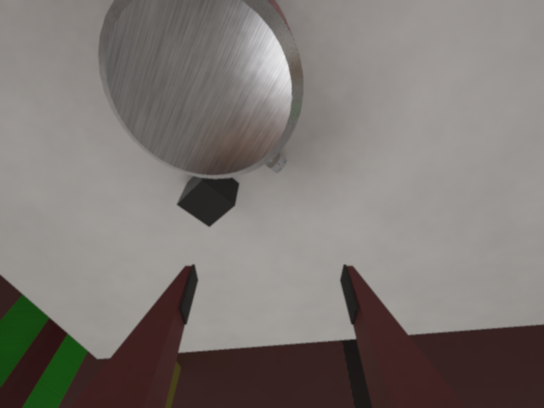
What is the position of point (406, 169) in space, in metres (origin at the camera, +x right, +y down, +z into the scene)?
(0.117, -0.030, 0.243)

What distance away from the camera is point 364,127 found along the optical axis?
0.22 m

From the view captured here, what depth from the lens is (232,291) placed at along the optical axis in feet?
1.14

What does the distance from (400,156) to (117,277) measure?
1.093 ft

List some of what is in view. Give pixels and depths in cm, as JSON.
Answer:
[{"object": "can", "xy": [202, 82], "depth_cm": 8.7}, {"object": "cube", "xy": [208, 198], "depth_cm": 22.3}]

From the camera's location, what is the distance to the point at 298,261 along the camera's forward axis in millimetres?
314

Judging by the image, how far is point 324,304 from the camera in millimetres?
362

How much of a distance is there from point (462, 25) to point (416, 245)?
199 mm

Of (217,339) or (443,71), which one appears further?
(217,339)

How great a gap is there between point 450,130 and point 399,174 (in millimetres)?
50

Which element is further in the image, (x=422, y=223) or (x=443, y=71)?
(x=422, y=223)

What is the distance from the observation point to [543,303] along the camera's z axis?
0.35 m

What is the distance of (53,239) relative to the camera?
0.978 feet

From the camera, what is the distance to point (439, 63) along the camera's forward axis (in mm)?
193

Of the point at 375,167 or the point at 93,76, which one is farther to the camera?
the point at 375,167

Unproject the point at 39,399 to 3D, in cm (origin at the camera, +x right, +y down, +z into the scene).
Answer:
(-101.3, 85.4, 122.5)

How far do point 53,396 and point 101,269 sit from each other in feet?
4.88

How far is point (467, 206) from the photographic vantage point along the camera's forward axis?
0.27 metres
